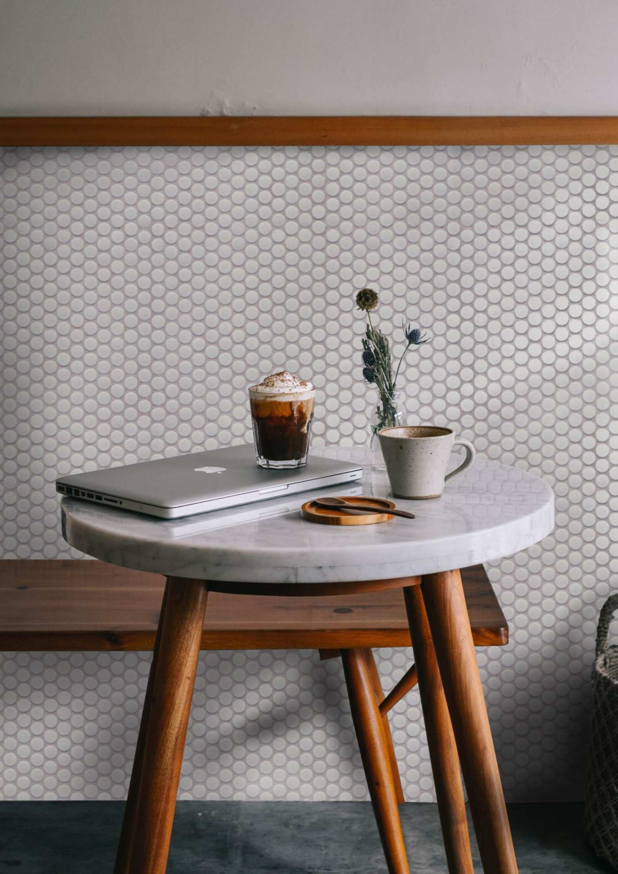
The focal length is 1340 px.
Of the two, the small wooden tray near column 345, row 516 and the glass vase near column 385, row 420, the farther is the glass vase.
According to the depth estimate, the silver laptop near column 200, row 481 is 1.64 m from the camera.
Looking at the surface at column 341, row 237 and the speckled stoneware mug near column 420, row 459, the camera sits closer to the speckled stoneware mug near column 420, row 459.
